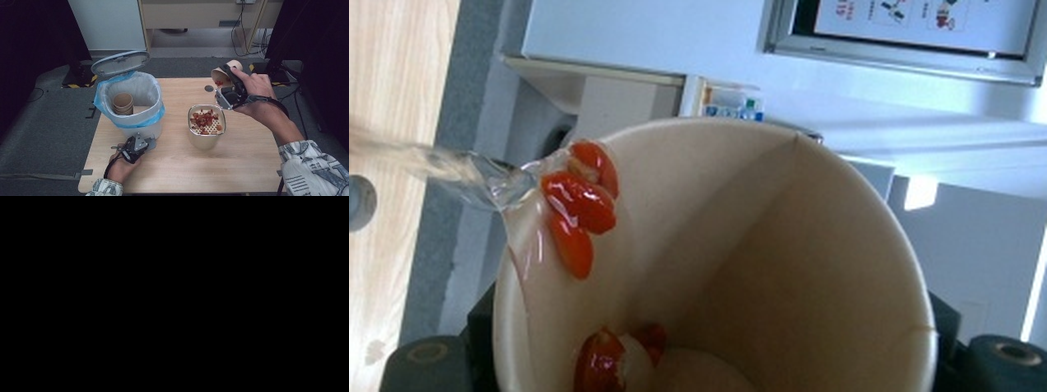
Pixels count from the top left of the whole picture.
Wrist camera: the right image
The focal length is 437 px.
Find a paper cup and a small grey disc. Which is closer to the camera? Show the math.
Paper cup: pixel (792, 269), depth ≈ 11.1 cm
Small grey disc: pixel (354, 199), depth ≈ 37.2 cm
Compare the depths: 11.1 < 37.2
Answer: paper cup
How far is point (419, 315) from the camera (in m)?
1.387
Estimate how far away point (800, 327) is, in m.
0.112
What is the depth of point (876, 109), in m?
1.373
